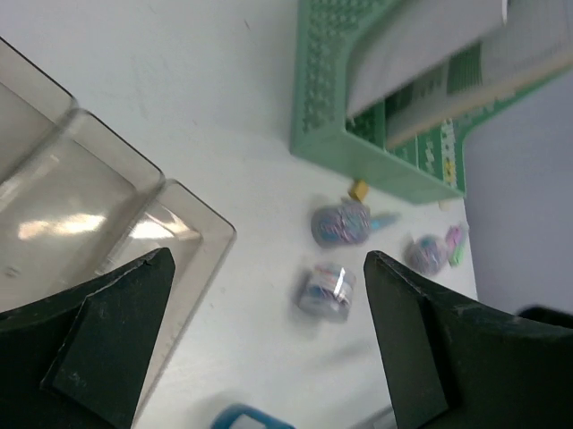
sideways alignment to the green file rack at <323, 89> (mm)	right 57
